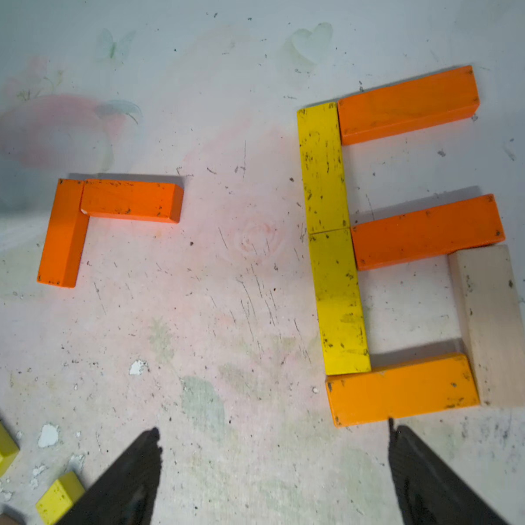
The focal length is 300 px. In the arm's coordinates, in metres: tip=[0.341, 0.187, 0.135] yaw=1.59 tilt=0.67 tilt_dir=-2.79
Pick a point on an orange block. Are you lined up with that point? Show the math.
Orange block: at (437, 99)
Spot straight below the gripper: (310, 376)
Error right in the image: about 0.091 m
Error up in the image: about 0.177 m
Image right, in the arm's axes = (cos(yaw), sin(yaw)) = (cos(1.59), sin(1.59)) = (-0.019, 1.000)
Image up, in the arm's axes = (-sin(yaw), cos(yaw)) = (-1.000, -0.019)
Move = error right * image right + error up * image up = 0.091 * (-0.019, 1.000) + 0.177 * (-1.000, -0.019) = (-0.179, 0.088) m
Goal = tip + move = (0.341, 0.187) + (-0.179, 0.088) = (0.162, 0.275) m
Distance to move = sqrt((-0.179)^2 + 0.088^2) = 0.199 m
Lined up (within 0.02 m)? 0.199 >= 0.02, so no
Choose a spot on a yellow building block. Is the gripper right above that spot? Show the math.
Yellow building block: at (320, 150)
Spot straight below the gripper: (310, 376)
Error right in the image: about 0.012 m
Error up in the image: about 0.151 m
Image right, in the arm's axes = (cos(yaw), sin(yaw)) = (cos(1.59), sin(1.59)) = (-0.019, 1.000)
Image up, in the arm's axes = (-sin(yaw), cos(yaw)) = (-1.000, -0.019)
Move = error right * image right + error up * image up = 0.012 * (-0.019, 1.000) + 0.151 * (-1.000, -0.019) = (-0.151, 0.009) m
Goal = tip + move = (0.341, 0.187) + (-0.151, 0.009) = (0.190, 0.196) m
Distance to move = sqrt((-0.151)^2 + 0.009^2) = 0.151 m
Lined up (within 0.02 m)? 0.151 >= 0.02, so no
